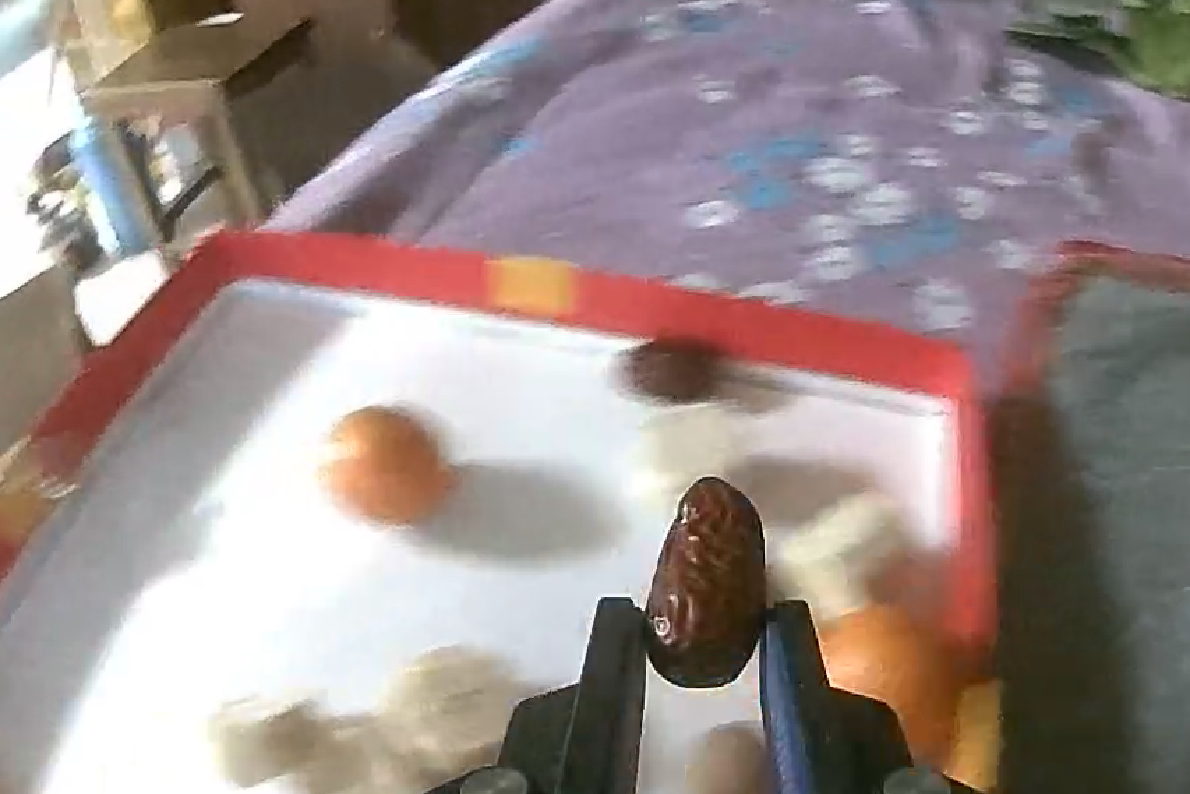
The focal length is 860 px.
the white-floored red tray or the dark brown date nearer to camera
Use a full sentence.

Between the white-floored red tray and the dark brown date, the one more in the foreground is the dark brown date.

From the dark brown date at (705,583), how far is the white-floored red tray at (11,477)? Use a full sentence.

The 3D distance between the dark brown date and the white-floored red tray comes to 20.0cm.

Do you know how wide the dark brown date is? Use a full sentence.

The real-world width of the dark brown date is close to 1.7cm.

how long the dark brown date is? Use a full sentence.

The length of the dark brown date is about 3.1cm.

